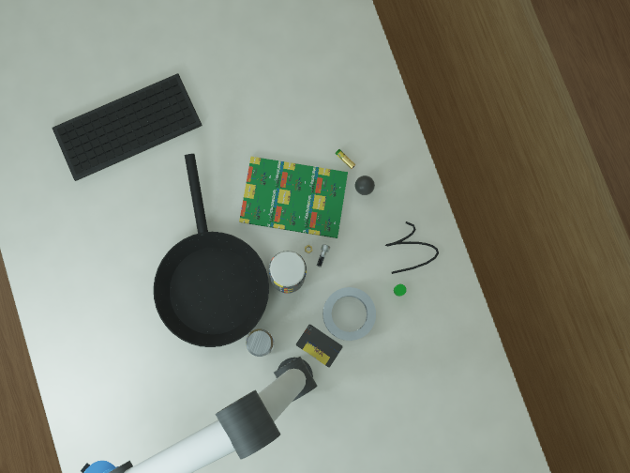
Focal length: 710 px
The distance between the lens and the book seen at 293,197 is 154 cm.
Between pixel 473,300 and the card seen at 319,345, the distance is 34 cm.
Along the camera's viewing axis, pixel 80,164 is 153 cm out.
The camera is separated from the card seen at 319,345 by 150 cm.
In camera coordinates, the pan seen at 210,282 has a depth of 151 cm.
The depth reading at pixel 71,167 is 153 cm.
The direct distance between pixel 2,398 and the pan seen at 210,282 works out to 125 cm.
